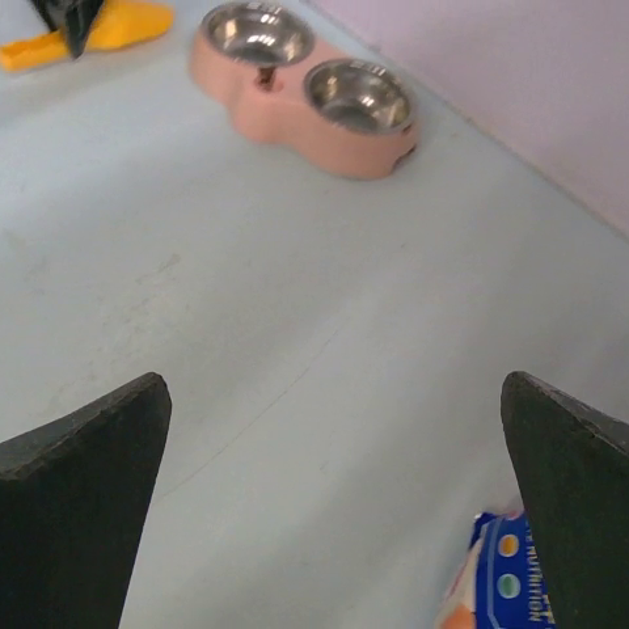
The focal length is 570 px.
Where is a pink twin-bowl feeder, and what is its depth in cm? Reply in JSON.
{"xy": [316, 101], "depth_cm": 66.8}
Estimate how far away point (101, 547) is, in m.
0.108
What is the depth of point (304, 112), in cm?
62.0
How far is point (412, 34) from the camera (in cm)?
75.8
